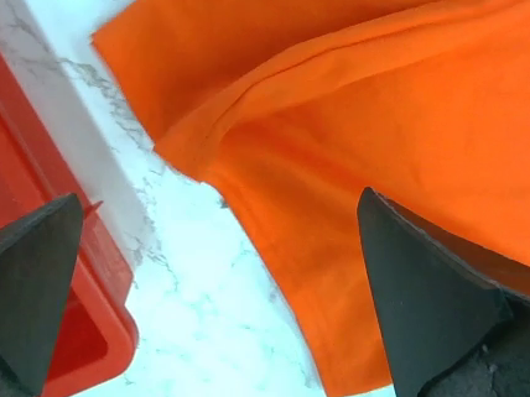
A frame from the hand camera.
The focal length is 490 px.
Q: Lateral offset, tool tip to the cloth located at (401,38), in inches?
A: 3.6 inches right.
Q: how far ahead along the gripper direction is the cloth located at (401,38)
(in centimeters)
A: 11.5 centimeters.
